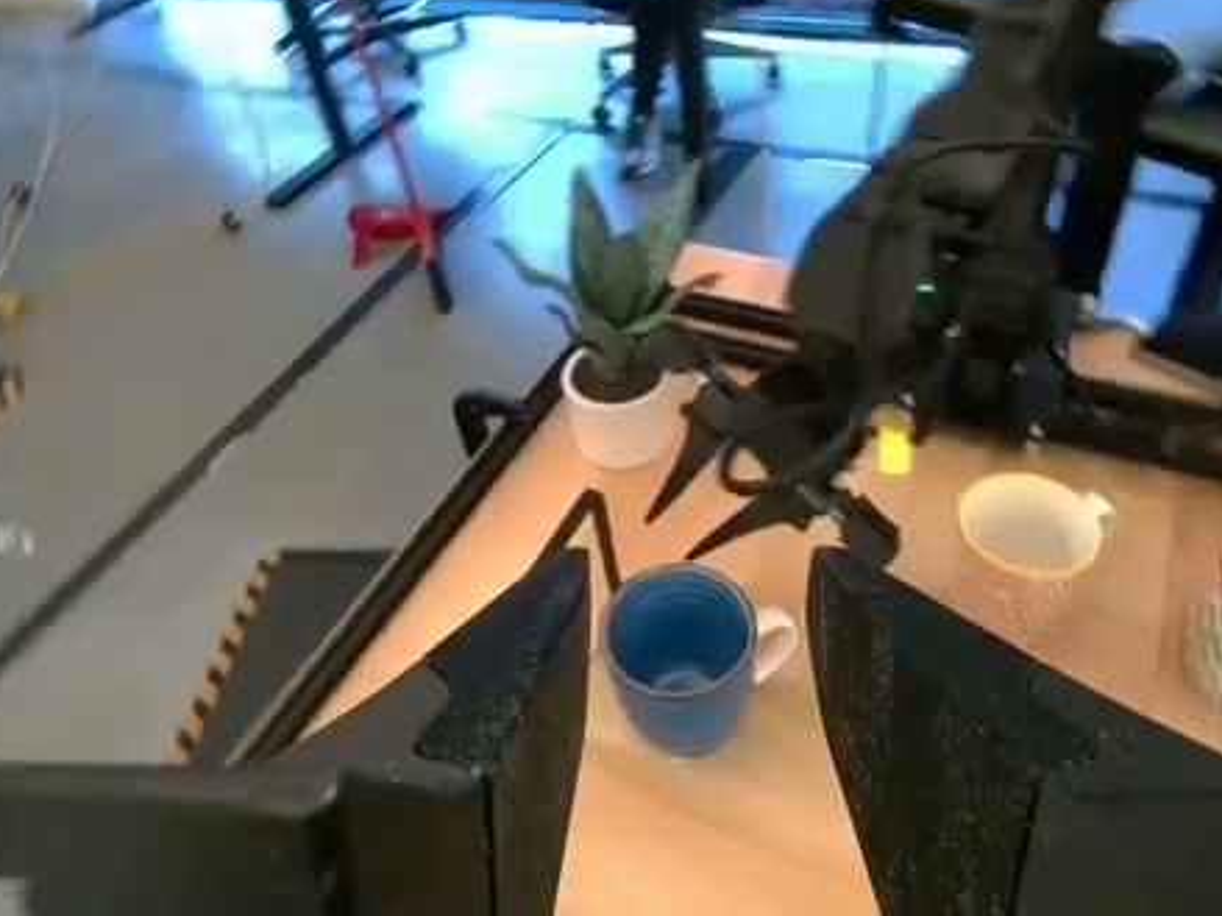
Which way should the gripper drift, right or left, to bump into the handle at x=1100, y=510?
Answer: Right.
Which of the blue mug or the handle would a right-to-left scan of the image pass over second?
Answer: The blue mug.
